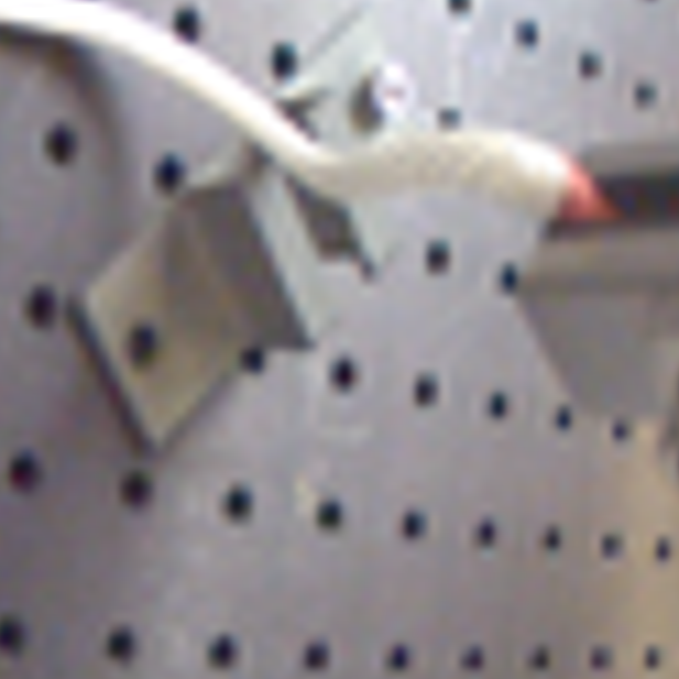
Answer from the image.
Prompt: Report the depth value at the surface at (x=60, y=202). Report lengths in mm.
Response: 224

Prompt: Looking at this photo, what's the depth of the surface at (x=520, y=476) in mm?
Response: 300

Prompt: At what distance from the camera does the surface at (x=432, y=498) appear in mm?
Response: 282

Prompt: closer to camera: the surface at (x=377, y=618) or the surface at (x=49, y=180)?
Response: surface at (x=49, y=180)

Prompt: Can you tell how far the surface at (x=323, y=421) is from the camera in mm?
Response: 263

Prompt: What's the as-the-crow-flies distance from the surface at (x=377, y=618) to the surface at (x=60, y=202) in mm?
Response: 108

